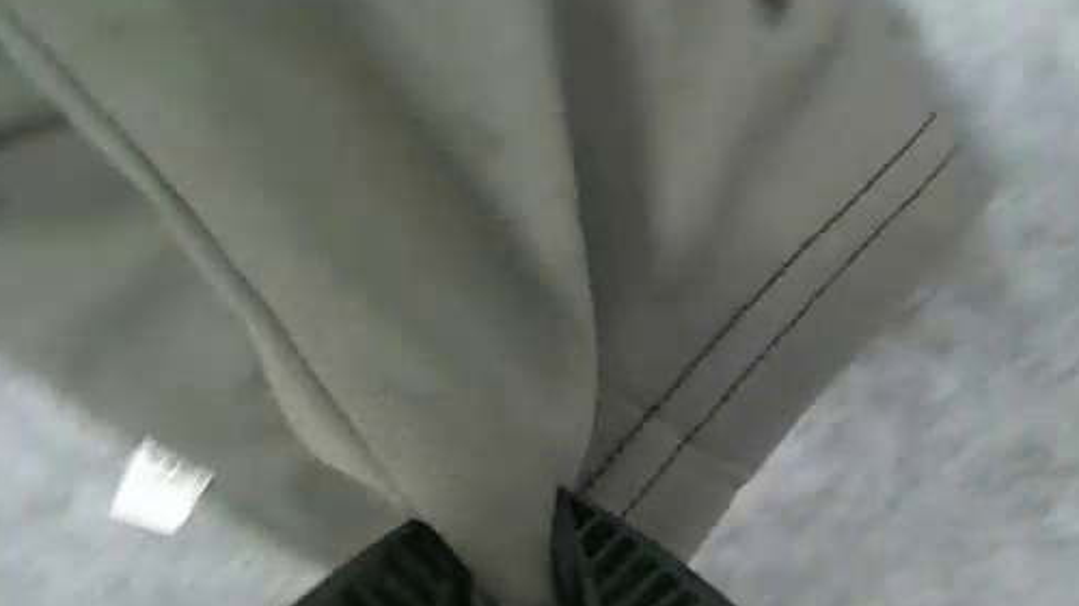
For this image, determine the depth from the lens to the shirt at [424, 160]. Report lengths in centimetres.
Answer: About 15.2 cm
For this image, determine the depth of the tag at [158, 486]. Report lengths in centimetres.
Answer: About 21.5 cm
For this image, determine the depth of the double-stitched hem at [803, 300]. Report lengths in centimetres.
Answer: About 18.8 cm
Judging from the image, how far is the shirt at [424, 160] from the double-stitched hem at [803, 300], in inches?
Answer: About 3.1 in
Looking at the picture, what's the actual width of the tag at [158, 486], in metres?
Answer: About 0.016 m
